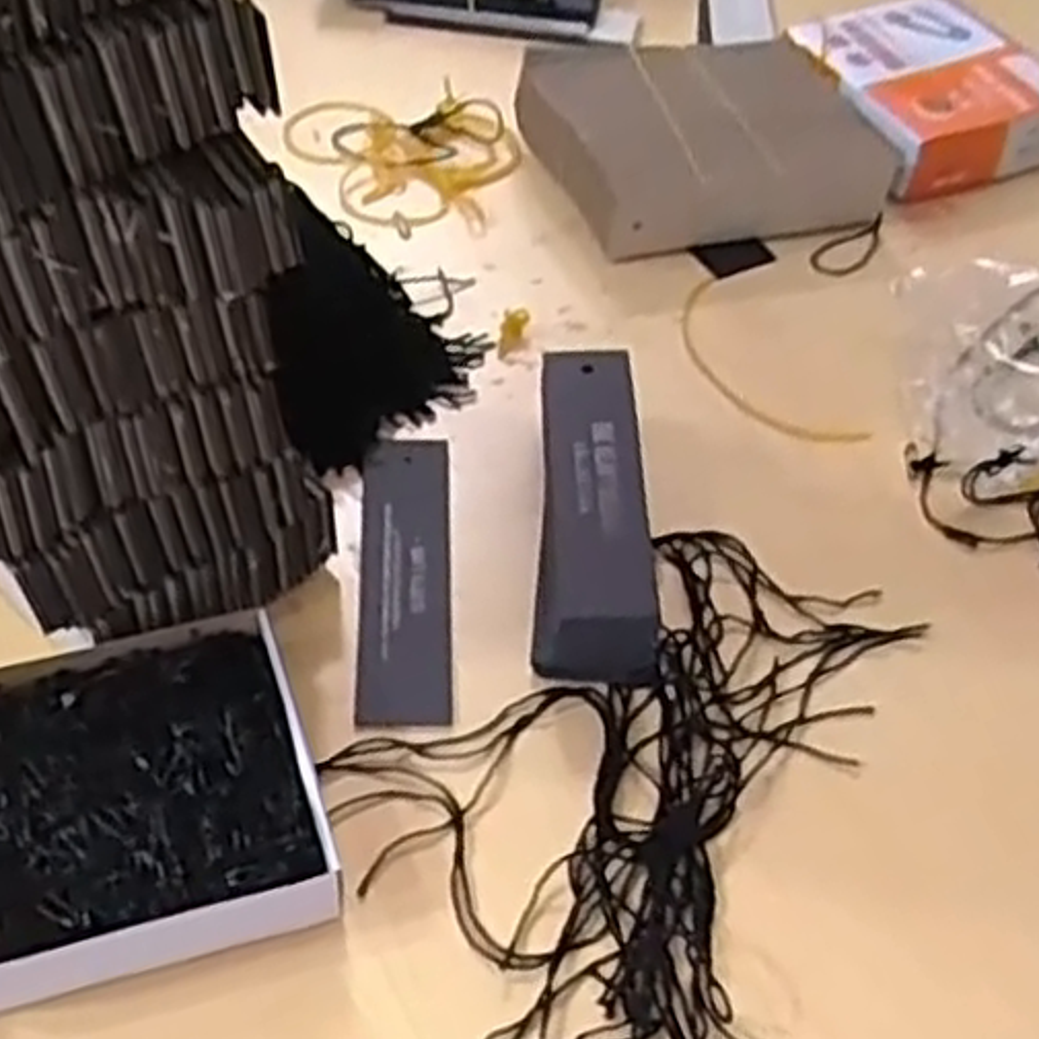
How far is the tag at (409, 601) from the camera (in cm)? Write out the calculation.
Edge pixels: (404, 440), (404, 728)
Physical size ≈ 9.9 cm
Size in pixels = 728 − 440 = 288 px
Focal length ≈ 1310 px
Distance from the camera = focal length × physical size / size in pixels = 1310 × 9.9 / 288 = 45.0 cm
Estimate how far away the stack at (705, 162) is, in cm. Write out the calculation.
Edge pixels: (533, 155), (889, 143)
Physical size ≈ 15.9 cm
Size in pixels = √((889 − 533)² + (155 − 143)²) = 356 px
Distance from the camera = focal length × physical size / size in pixels = 1310 × 15.9 / 356 = 58.5 cm
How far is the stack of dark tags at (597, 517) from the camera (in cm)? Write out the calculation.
Edge pixels: (605, 350), (595, 683)
Physical size ≈ 11.5 cm
Size in pixels = √((605 − 595)² + (683 − 350)²) = 333 px
Distance from the camera = focal length × physical size / size in pixels = 1310 × 11.5 / 333 = 45.2 cm
